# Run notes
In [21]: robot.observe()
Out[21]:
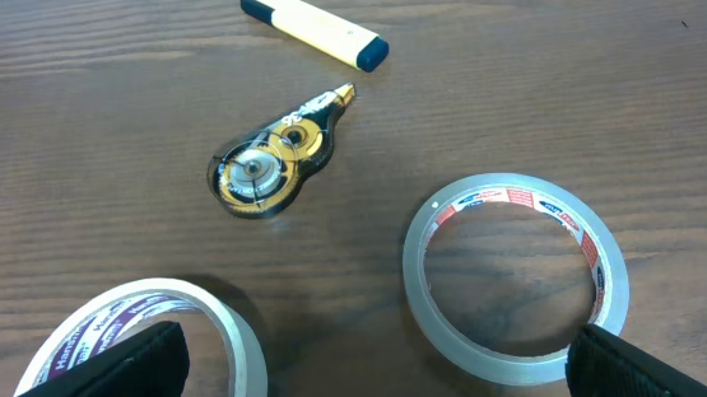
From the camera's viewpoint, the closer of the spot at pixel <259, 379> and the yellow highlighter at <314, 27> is the spot at pixel <259, 379>.
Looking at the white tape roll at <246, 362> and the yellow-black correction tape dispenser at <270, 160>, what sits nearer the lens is the white tape roll.
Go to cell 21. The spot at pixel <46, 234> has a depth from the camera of 23 centimeters.
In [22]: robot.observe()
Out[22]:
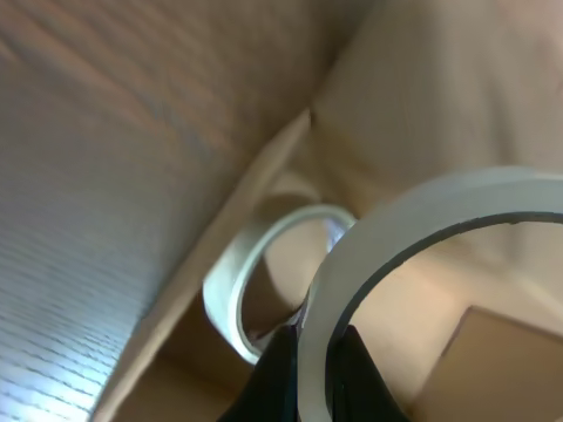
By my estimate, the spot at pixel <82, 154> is 21 centimeters from the camera.
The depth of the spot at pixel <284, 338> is 8 centimeters.
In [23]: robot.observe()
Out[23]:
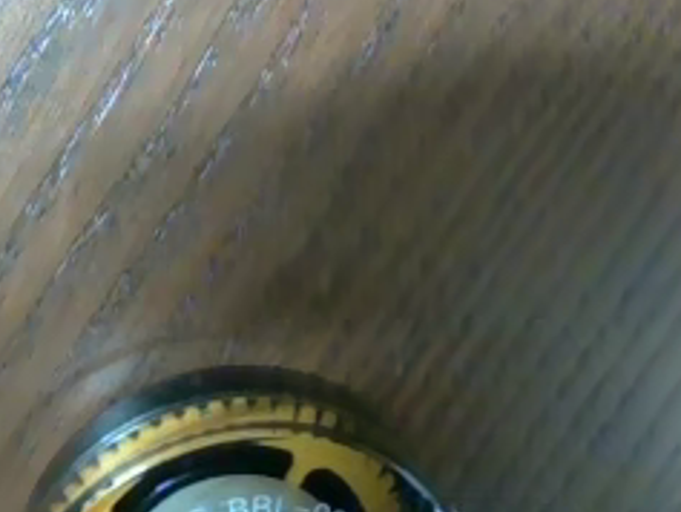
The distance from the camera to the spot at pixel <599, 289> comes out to 11 centimeters.
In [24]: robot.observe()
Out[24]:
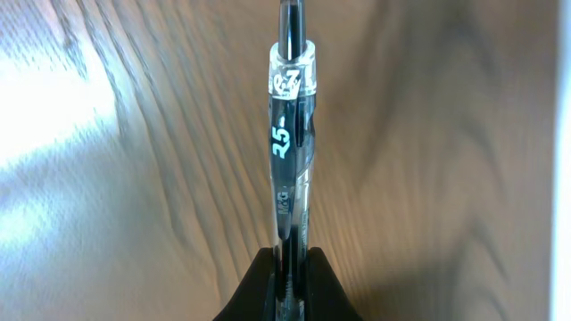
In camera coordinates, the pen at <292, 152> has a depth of 7 centimeters.
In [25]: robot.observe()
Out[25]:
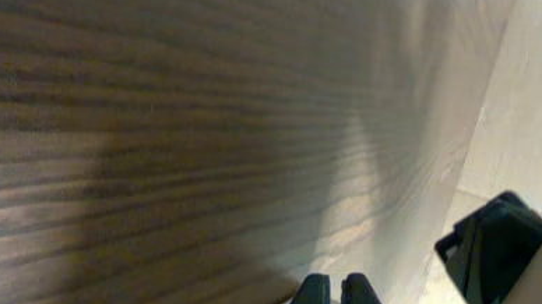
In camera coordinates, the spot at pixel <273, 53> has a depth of 18 centimeters.
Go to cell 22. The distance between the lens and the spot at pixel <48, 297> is 21 centimeters.
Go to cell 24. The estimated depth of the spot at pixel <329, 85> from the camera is 21 centimeters.
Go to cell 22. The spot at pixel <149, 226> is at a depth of 22 centimeters.
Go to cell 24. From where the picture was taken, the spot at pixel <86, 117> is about 19 centimeters away.
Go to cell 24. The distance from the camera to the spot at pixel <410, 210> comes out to 27 centimeters.
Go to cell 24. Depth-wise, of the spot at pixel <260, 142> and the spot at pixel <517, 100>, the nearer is the spot at pixel <260, 142>.
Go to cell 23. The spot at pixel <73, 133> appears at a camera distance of 9 centimeters.
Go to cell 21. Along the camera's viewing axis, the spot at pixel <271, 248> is 21 centimeters out.
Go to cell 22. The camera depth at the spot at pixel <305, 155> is 23 centimeters.
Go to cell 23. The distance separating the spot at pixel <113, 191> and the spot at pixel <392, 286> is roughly 3 centimeters.
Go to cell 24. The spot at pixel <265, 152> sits 22 centimeters from the camera.
